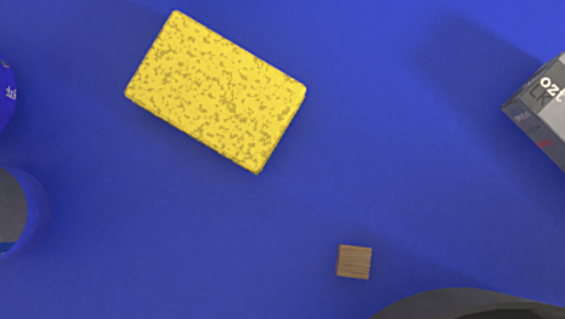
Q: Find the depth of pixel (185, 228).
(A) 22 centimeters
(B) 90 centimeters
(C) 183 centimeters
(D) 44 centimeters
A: D
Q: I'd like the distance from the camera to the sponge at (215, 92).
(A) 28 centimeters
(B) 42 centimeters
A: B
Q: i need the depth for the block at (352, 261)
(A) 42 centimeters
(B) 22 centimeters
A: A
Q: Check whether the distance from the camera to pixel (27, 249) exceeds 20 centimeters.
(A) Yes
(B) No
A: A
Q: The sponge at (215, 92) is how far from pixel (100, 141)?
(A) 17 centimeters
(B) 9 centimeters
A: B
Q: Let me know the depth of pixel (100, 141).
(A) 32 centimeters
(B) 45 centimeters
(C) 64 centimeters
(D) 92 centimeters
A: B
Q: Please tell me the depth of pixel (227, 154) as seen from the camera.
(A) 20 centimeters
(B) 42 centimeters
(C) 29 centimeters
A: B
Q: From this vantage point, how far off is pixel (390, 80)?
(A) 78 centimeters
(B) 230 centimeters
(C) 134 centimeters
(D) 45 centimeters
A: D
